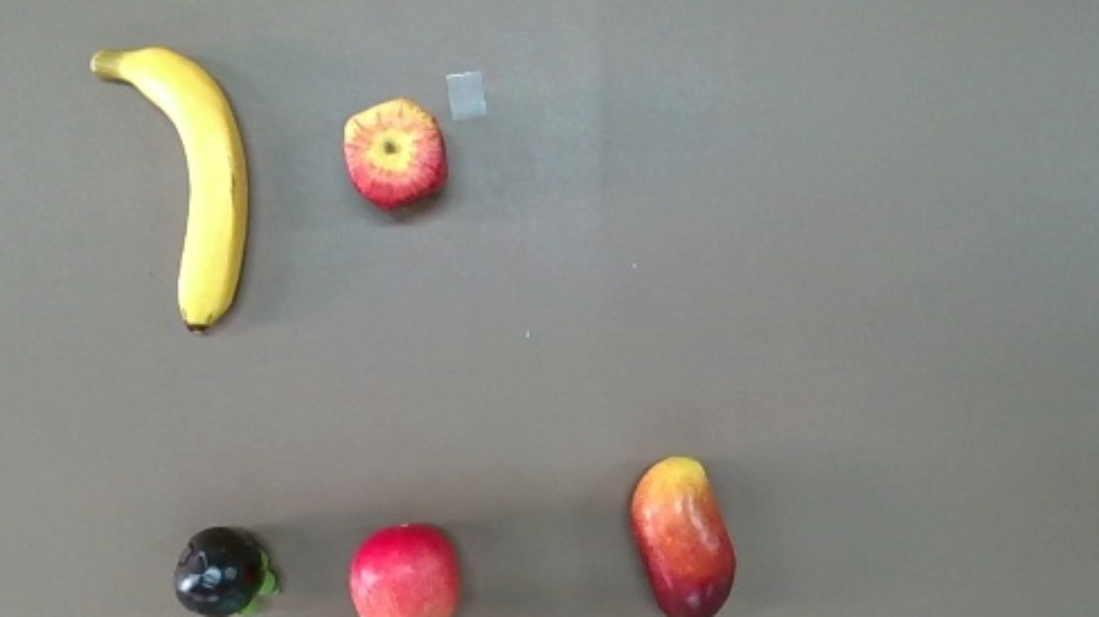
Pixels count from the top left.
**Question:** Do you know how wide the apple located at (395, 156) is in metres? Reply in plain English.
**Answer:** roughly 0.062 metres

**Question:** What's the 3D distance the apple located at (395, 156) to the banana located at (215, 174) in metres? Reply in plain English.
**Answer:** Just about 0.122 metres.

**Question:** From the camera, how far is the banana located at (215, 174) in metres? Reply in plain English.
**Answer:** Approximately 0.565 metres.

